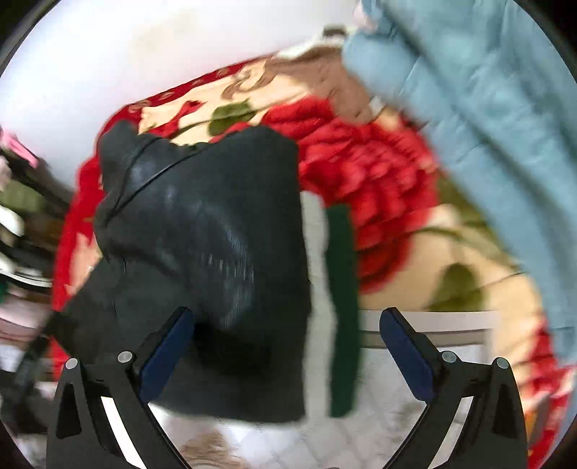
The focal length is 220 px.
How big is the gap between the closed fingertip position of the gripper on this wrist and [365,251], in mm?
134

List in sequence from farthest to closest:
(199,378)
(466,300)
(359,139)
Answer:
1. (359,139)
2. (466,300)
3. (199,378)

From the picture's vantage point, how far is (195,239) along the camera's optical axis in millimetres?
106

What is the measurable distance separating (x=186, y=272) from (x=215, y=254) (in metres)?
0.022

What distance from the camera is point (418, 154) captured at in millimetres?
248

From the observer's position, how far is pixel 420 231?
0.724 ft

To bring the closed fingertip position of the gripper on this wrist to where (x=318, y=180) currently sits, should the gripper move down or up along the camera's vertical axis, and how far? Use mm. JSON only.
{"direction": "up", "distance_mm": 113}

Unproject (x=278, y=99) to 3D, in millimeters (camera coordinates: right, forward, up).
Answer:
(-11, 329, 254)

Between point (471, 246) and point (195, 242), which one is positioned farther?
point (471, 246)

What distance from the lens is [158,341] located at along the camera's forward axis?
0.073 metres

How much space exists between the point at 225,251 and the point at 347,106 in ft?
1.019

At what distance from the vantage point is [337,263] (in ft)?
0.663

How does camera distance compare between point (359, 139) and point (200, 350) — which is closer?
point (200, 350)

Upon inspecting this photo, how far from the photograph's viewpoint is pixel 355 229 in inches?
9.20

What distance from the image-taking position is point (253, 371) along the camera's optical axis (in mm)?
105

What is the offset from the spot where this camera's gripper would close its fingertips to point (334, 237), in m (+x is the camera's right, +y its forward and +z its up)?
(0.046, 0.082, 0.042)

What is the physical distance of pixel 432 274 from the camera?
204 millimetres

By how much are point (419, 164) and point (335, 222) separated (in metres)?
0.155

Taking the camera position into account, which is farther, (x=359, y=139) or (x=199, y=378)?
(x=359, y=139)

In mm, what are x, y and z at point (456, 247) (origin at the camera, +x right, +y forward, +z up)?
(202, 205, -4)

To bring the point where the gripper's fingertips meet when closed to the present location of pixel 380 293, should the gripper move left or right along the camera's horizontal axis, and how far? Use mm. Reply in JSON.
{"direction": "right", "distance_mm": 98}

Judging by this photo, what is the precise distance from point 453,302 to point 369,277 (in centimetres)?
10.9

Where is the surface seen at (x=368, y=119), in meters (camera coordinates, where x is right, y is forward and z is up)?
(0.124, 0.276, 0.186)

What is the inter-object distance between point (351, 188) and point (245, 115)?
23.7 cm

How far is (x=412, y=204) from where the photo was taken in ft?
0.757

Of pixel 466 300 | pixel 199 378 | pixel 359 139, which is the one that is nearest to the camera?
pixel 199 378

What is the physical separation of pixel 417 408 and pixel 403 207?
0.771 ft
